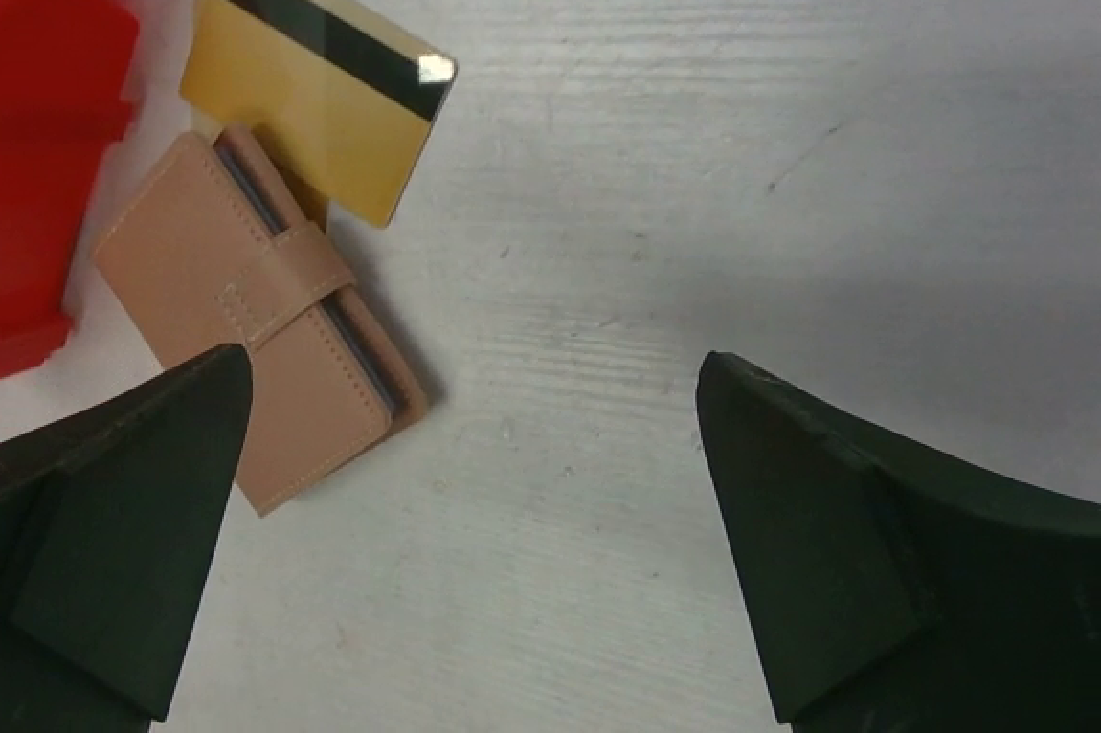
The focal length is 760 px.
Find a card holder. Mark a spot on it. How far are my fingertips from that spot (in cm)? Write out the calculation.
Where the fingertips would meet: pixel (473, 366), depth ≈ 14.9 cm
Card holder: pixel (192, 259), depth ≈ 22.5 cm
Forward = object depth - fingertip depth = 22.5 - 14.9 = 7.6 cm
Right of the fingertips ≈ -8.5 cm
Down from the fingertips ≈ -2.2 cm
Straight-line distance = √(forward² + right² + down²) = √(7.6² + (-8.5)² + (-2.2)²) = 11.6 cm
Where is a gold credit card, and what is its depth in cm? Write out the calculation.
Position in the image: (341, 92)
Edge pixels: (268, 150), (353, 1)
Size in pixels = √((353 - 268)² + (150 - 1)²) = 172 px
Real size ≈ 5.3 cm
Distance from the camera = focal length · real size / size in pixels = 760 · 5.3 / 172 = 23.4 cm
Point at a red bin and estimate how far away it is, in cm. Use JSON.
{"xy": [4, 52], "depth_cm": 20.2}
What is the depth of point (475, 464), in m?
0.225
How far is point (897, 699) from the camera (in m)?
0.079
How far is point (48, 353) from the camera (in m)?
0.286
